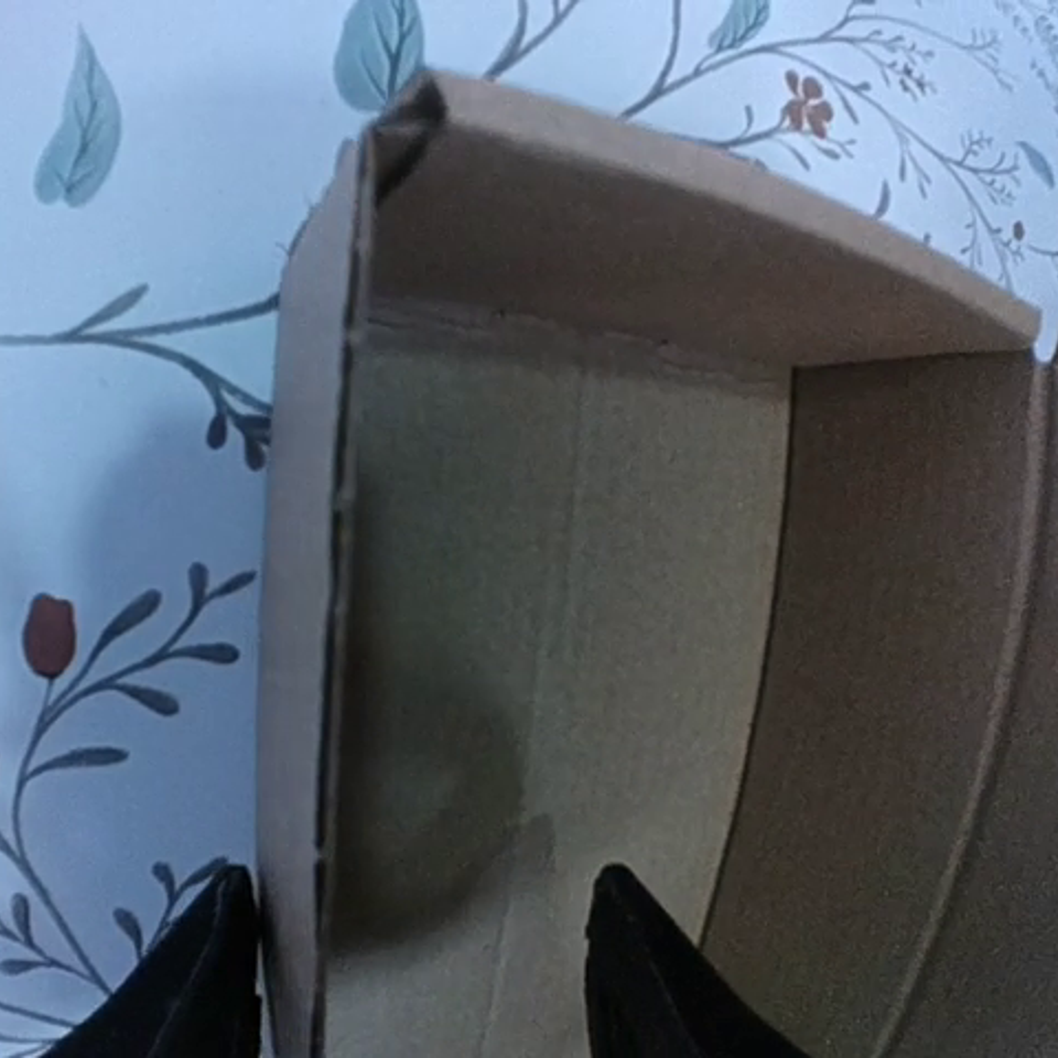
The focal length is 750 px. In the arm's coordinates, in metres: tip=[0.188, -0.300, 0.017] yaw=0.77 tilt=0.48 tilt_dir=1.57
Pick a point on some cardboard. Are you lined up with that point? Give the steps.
Cardboard: pixel (702, 538)
Where the gripper would land: (397, 864)
Offset right in the image ~ 0.051 m
Offset up in the image ~ 0.047 m
Image right, in the arm's axes = (cos(yaw), sin(yaw)) = (cos(0.77), sin(0.77)) = (0.718, 0.696)
Image up, in the arm's axes = (-sin(yaw), cos(yaw)) = (-0.696, 0.718)
Move = offset right * image right + offset up * image up = 0.051 * (0.718, 0.696) + 0.047 * (-0.696, 0.718) = (0.004, 0.069) m
New position = tip + move = (0.188, -0.300) + (0.004, 0.069) = (0.192, -0.231) m
Distance to move = sqrt(0.004**2 + 0.069**2) = 0.069 m
Lined up (within 0.02 m)? 0.069 >= 0.02, so no
